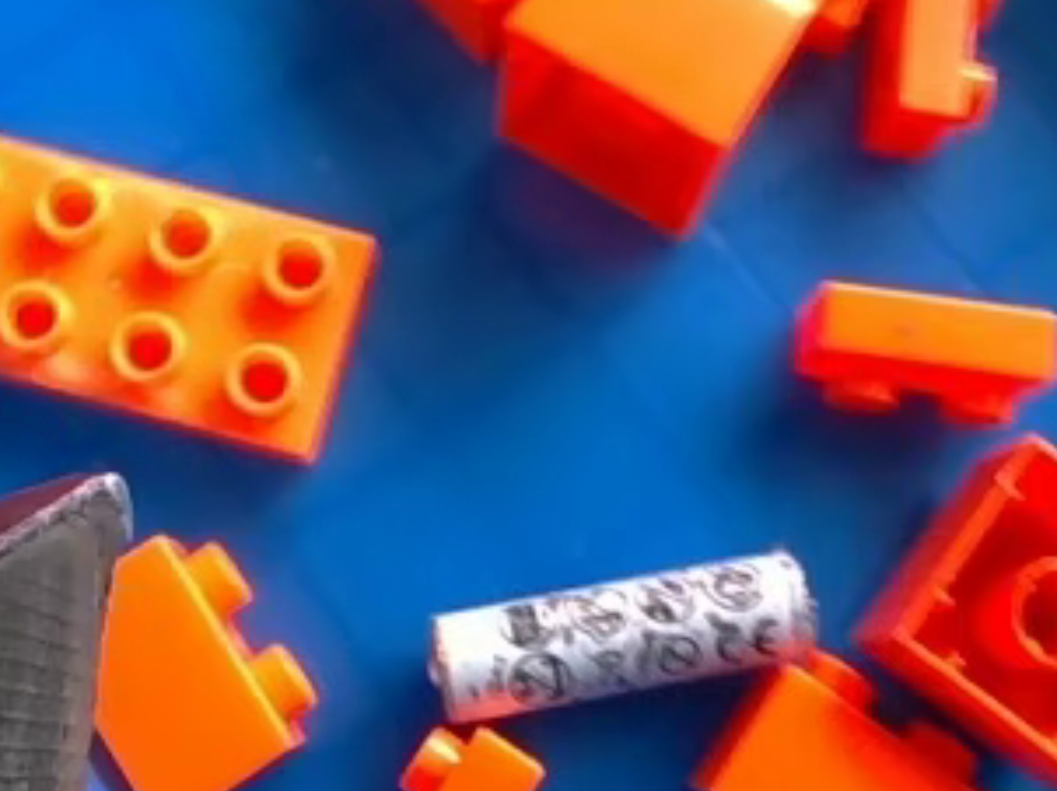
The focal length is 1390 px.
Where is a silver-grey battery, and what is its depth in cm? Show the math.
Location: (722, 617)
Endpoints: (432, 674), (810, 601)
Apparent span = √((810 - 432)² + (674 - 601)²) = 385 px
True span ≈ 4.7 cm
Distance = focal length · true span / apparent span = 1390 · 4.7 / 385 = 17.0 cm
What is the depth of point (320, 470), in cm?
18.3
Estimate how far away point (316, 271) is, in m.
0.180
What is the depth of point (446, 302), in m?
0.189
